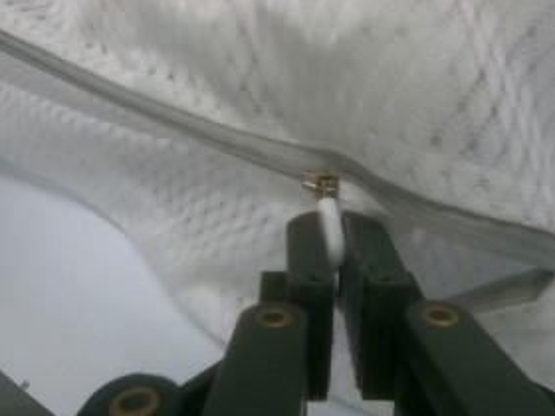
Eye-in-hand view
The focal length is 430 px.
1. What depth does the camera see the brass slider at (x=322, y=183) at?
Options: 3.1 inches | 4.4 inches
4.4 inches
2. What depth does the camera see the spot at (x=399, y=280) at?
Options: 1.5 inches | 2.9 inches
2.9 inches
3. What depth does the camera see the spot at (x=90, y=224) at?
Options: 4.3 inches | 7.5 inches
7.5 inches
